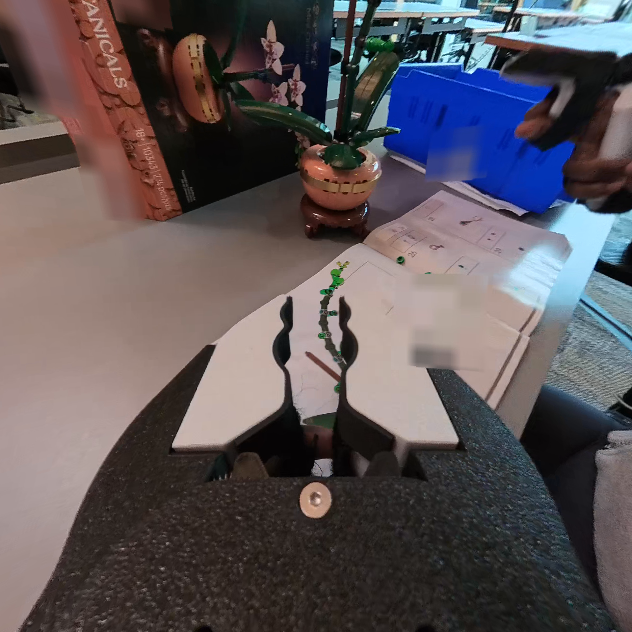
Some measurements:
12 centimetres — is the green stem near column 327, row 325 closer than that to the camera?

no

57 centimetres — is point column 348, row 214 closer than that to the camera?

yes

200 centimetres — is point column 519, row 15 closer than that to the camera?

no

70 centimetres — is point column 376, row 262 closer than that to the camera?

yes

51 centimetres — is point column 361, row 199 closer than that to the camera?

yes

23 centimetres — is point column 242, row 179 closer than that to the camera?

no

